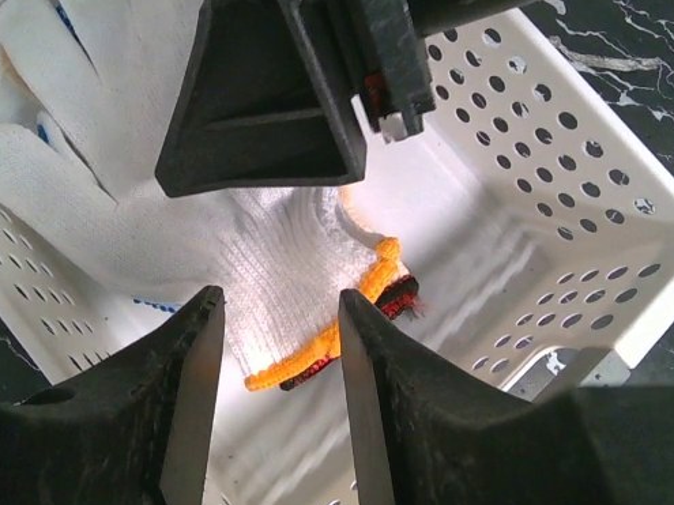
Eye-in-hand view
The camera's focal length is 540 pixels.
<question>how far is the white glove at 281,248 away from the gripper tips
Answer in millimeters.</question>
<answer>59 mm</answer>
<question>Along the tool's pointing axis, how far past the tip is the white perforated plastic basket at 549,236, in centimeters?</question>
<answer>8.8 cm</answer>
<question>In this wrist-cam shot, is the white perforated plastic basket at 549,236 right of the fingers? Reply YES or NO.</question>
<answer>YES</answer>
